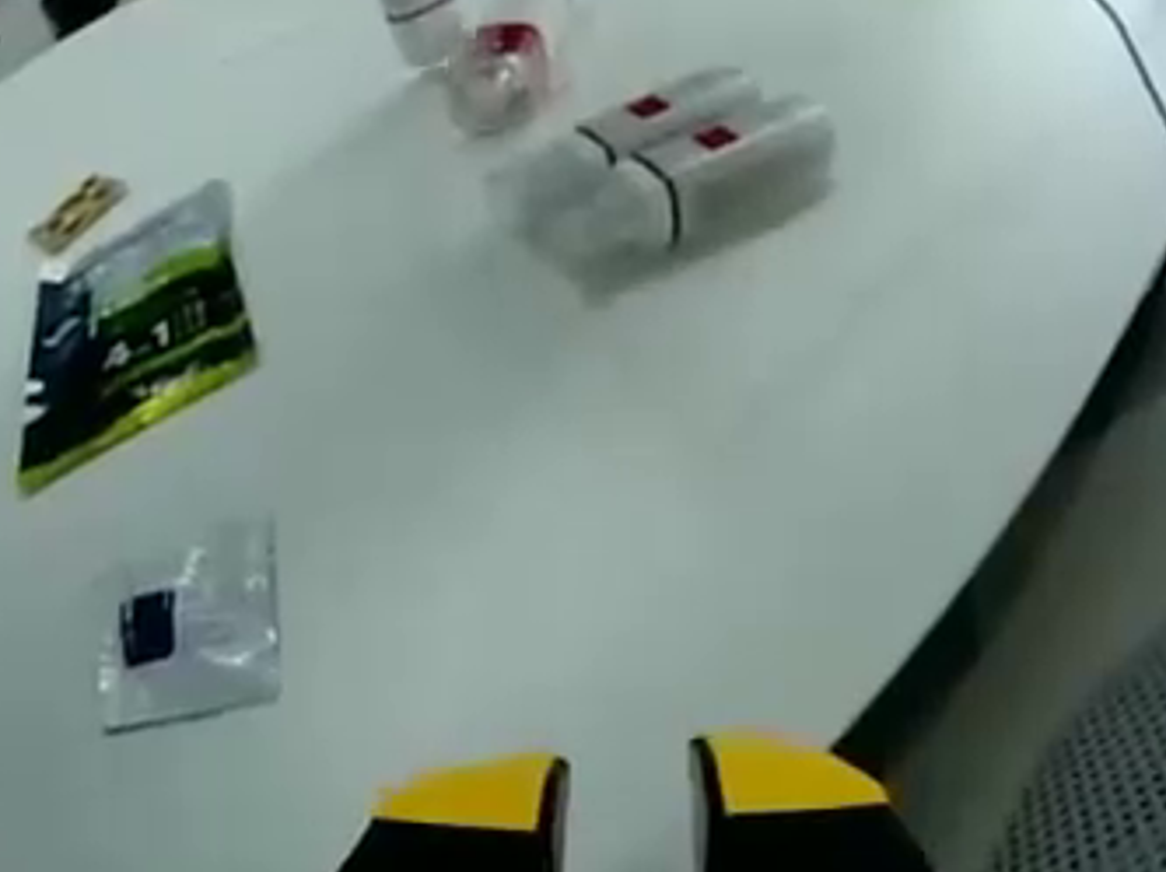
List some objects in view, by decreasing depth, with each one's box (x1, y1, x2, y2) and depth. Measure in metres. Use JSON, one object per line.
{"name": "white bottle", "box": [487, 67, 760, 228], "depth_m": 0.259}
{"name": "white bottle", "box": [546, 98, 833, 263], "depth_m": 0.250}
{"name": "clear plastic bag", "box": [98, 522, 280, 732], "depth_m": 0.178}

